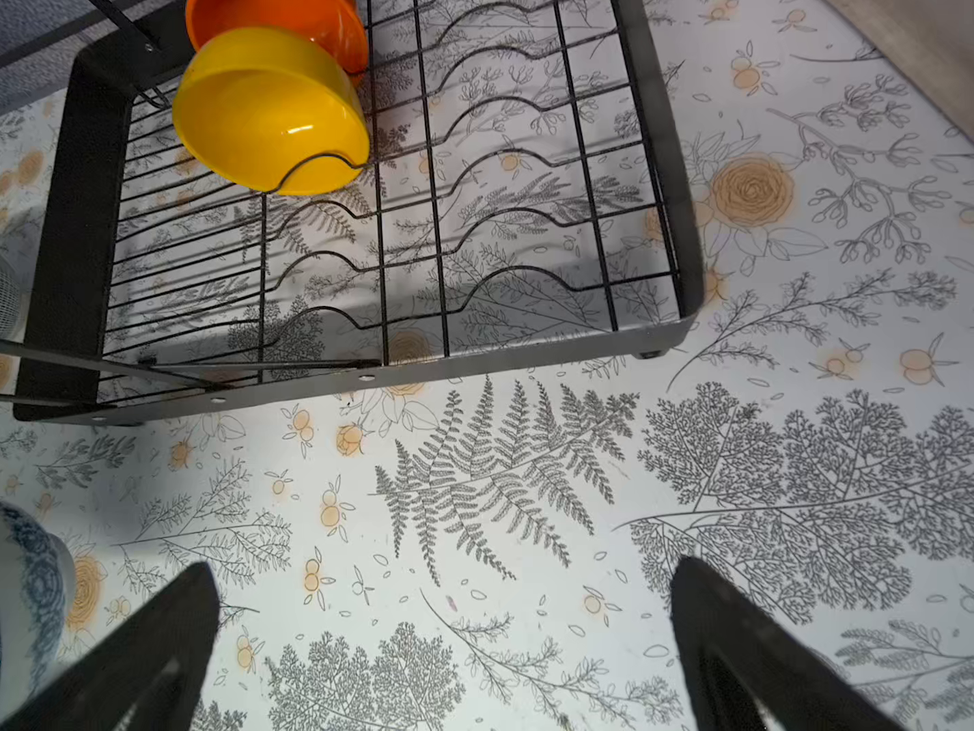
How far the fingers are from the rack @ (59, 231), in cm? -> 38.5 cm
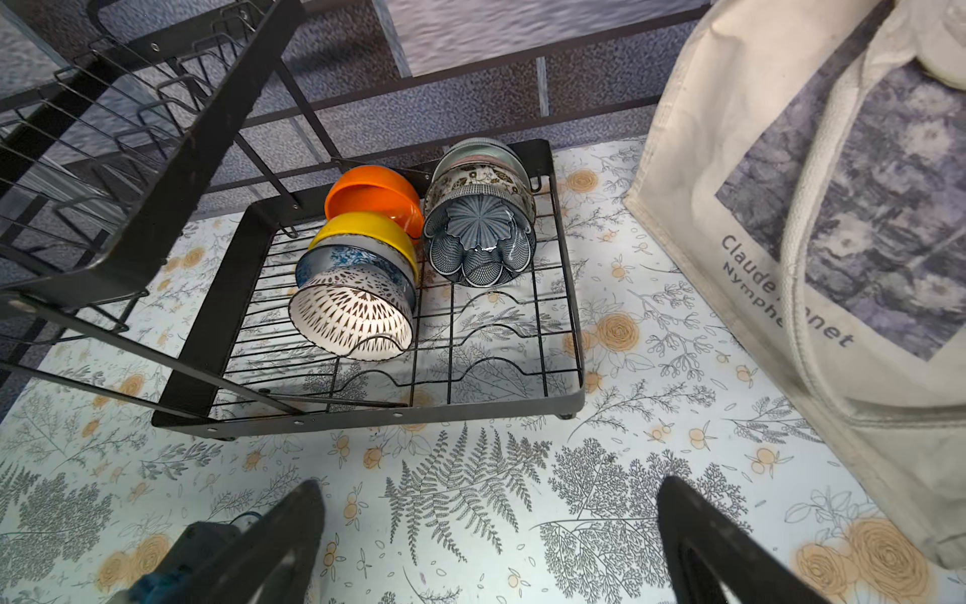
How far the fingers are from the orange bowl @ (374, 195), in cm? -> 35.4 cm
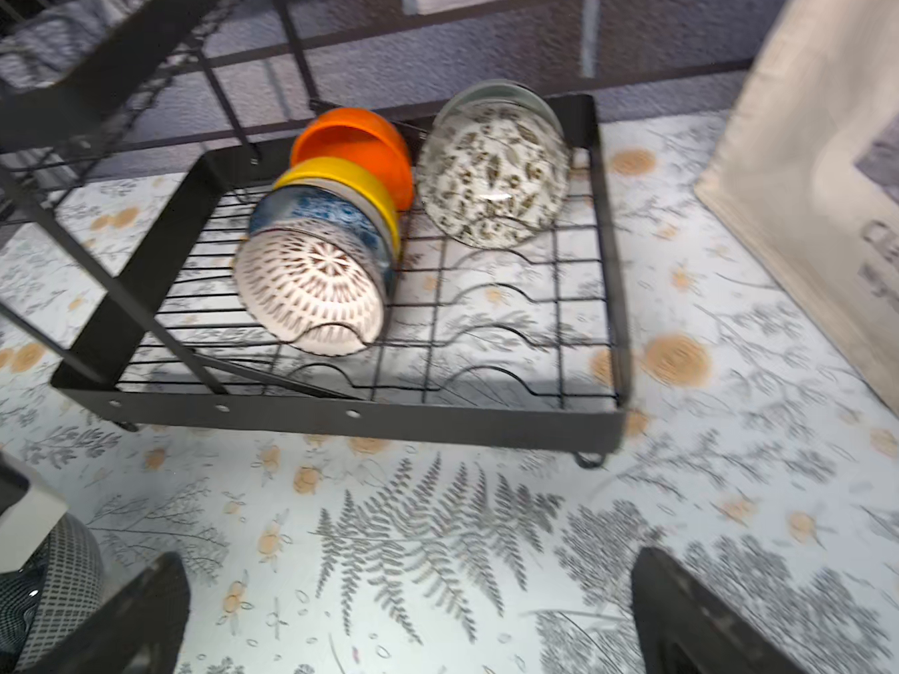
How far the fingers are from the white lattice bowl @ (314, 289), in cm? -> 30.6 cm
